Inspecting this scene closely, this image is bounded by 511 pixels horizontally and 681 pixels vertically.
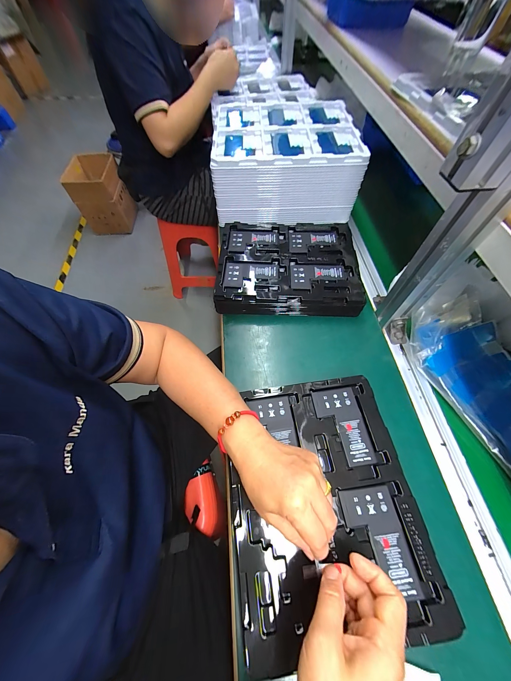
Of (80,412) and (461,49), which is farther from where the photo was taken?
(461,49)

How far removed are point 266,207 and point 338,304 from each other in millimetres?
305

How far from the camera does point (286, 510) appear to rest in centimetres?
22.1

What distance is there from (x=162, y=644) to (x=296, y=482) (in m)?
0.462

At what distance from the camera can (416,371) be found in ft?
1.365

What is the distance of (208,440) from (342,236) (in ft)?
1.752

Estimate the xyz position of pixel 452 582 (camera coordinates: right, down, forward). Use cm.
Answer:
(23.1, 28.3, 28.3)

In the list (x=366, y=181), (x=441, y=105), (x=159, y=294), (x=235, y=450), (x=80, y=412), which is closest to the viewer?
(x=80, y=412)

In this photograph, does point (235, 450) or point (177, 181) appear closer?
point (235, 450)

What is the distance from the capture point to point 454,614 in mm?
244

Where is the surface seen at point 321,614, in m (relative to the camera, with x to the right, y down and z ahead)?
(0.053, 0.220, 0.194)

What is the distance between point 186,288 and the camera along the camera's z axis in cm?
136.8

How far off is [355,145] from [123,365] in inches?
24.38

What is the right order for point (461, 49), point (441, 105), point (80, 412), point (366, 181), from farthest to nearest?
point (366, 181)
point (461, 49)
point (441, 105)
point (80, 412)

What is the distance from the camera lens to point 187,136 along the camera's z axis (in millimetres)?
746

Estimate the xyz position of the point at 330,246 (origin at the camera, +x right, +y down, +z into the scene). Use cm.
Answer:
(15.9, -19.9, 51.0)

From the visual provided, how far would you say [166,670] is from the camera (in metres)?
0.387

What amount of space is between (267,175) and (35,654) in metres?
0.681

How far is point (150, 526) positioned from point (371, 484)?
30.1 cm

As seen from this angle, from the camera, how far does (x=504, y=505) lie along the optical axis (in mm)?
327

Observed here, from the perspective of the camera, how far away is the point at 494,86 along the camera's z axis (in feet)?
0.646

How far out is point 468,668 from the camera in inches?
9.86

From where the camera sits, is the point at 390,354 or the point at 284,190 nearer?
the point at 390,354
